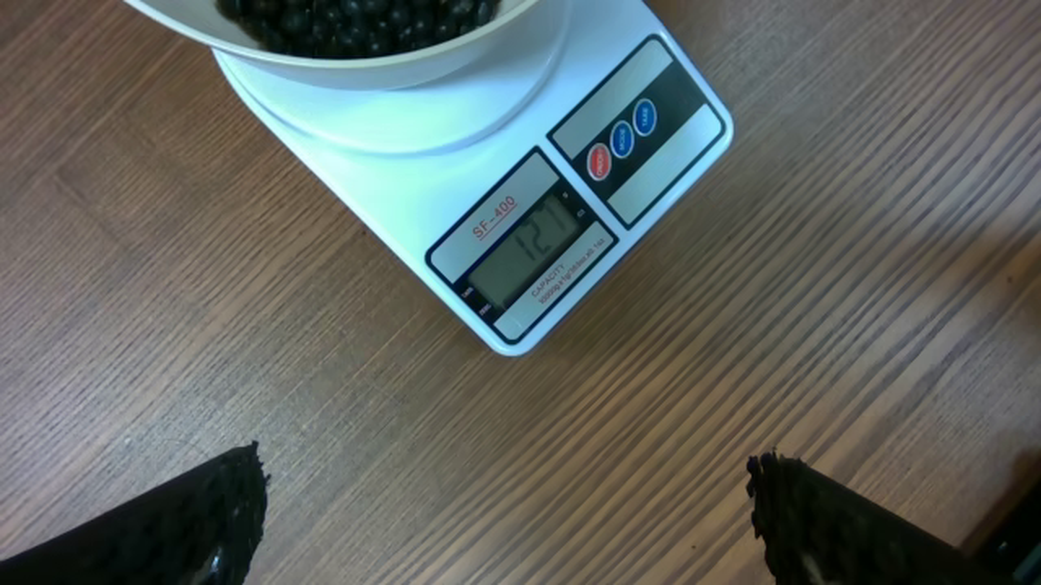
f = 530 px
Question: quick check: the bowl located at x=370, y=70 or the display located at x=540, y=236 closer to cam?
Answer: The bowl is closer.

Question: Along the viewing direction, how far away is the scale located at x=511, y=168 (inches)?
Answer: Its depth is about 8.7 inches.

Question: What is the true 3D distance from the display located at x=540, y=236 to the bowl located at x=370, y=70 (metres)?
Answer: 0.108 metres

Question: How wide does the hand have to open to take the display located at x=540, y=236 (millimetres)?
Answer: About 21 millimetres.

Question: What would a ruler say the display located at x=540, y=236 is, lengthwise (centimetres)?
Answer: Around 5.2 centimetres long.

